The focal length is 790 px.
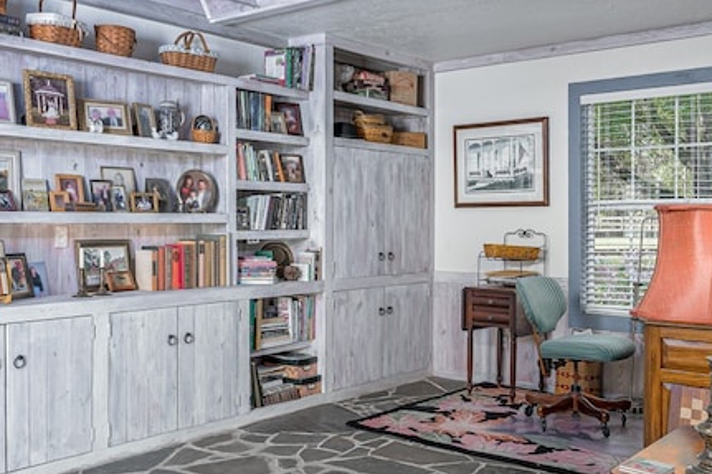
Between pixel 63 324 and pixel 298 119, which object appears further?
pixel 298 119

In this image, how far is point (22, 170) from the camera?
14.0 feet

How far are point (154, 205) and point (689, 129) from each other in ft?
11.5

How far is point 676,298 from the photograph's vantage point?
193cm

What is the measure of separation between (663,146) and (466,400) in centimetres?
222

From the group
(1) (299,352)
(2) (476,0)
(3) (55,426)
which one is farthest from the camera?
(1) (299,352)

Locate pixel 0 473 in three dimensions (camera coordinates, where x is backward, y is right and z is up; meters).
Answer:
(-3.74, -1.68, -1.12)

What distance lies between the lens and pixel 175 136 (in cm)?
476

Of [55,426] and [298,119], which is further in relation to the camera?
[298,119]

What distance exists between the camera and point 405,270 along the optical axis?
20.6ft

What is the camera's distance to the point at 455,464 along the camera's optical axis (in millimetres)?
4150

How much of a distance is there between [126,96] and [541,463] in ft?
10.3

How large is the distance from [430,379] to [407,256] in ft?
3.32

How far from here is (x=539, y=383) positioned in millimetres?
5908

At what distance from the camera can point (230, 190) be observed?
5.03 meters

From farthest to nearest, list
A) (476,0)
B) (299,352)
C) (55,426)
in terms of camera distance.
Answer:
(299,352), (476,0), (55,426)

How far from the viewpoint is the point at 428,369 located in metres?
6.49

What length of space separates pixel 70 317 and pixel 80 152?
102cm

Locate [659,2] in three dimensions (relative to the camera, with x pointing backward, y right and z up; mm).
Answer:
(-4722, 1805, 1393)

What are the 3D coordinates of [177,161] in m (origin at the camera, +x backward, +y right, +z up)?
(-5.05, -1.14, 0.48)

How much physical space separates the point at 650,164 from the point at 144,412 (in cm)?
368

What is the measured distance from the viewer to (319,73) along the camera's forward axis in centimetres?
560
